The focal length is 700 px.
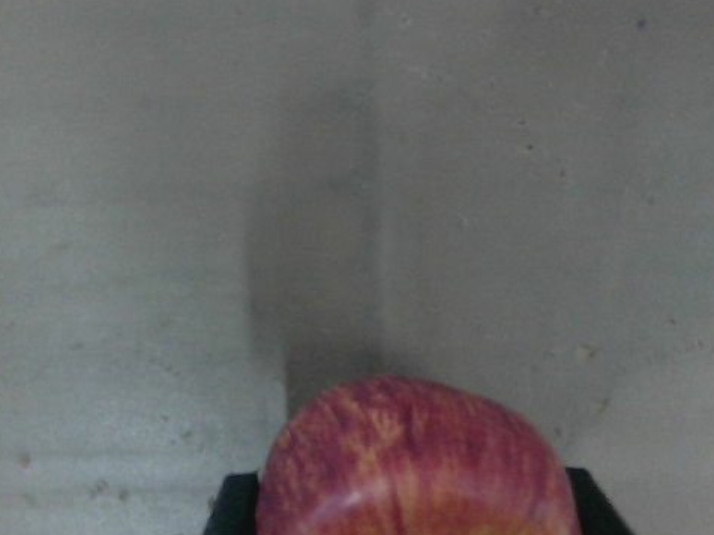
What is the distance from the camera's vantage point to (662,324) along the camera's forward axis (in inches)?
6.55

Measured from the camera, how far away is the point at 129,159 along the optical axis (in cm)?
15.6

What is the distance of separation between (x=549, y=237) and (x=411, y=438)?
6.6cm

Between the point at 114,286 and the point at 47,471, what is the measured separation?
49 mm

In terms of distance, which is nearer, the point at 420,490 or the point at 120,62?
the point at 420,490

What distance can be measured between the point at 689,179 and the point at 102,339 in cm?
14.1

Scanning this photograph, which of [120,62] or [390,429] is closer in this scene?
[390,429]

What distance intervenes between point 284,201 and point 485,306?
53 millimetres

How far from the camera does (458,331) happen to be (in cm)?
16.5

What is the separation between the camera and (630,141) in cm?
15.9

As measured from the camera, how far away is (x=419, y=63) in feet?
0.508

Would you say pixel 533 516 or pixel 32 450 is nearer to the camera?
pixel 533 516

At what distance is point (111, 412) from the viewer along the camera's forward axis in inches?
6.52

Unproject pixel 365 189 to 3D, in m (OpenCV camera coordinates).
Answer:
(0.002, -0.018, 0.159)

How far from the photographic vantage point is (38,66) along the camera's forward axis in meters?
0.153

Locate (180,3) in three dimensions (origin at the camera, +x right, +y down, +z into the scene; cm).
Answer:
(-3.9, -5.8, 15.1)

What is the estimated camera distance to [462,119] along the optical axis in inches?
6.19

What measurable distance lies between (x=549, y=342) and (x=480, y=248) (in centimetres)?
2.8

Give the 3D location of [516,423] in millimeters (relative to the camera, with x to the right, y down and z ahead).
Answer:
(30, 29, 132)

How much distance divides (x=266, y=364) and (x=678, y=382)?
99 mm

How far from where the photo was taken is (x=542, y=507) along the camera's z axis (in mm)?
119
